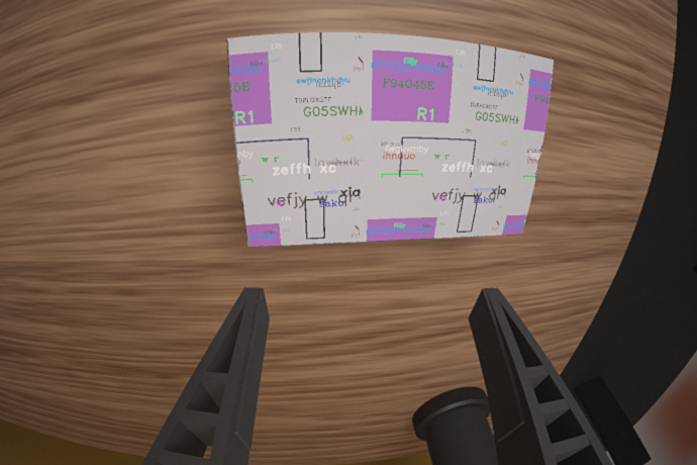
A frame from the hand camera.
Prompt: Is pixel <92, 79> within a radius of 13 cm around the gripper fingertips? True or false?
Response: False

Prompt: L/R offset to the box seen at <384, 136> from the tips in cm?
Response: 1.0 cm to the right

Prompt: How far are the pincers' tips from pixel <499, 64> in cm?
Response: 12.3 cm

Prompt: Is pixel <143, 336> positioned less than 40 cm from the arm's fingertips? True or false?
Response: True

